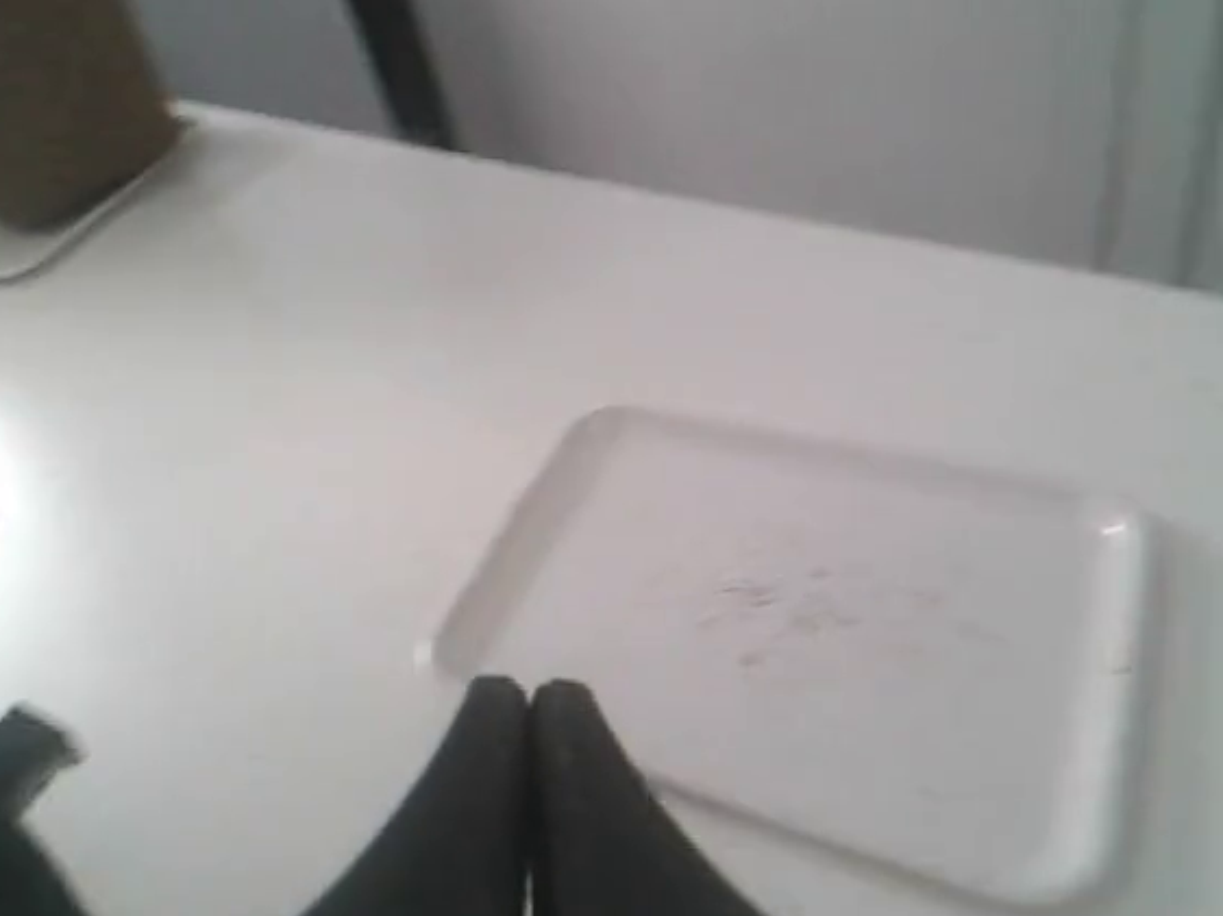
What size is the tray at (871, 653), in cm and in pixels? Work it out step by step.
Physical size ≈ 26.7 cm
Edges: (477, 572), (1132, 716)
Size in pixels = √((1132 − 477)² + (716 − 572)²) = 671 px
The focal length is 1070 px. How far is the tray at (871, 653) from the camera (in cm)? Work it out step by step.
Depth = focal length × physical size ÷ size in pixels = 1070 × 26.7 ÷ 671 = 42.6 cm
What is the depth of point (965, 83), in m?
0.969
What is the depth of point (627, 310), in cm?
64.1
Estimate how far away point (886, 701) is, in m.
0.411
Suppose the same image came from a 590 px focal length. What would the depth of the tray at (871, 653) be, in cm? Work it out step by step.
Depth = focal length × physical size ÷ size in pixels = 590 × 26.7 ÷ 671 = 23.5 cm
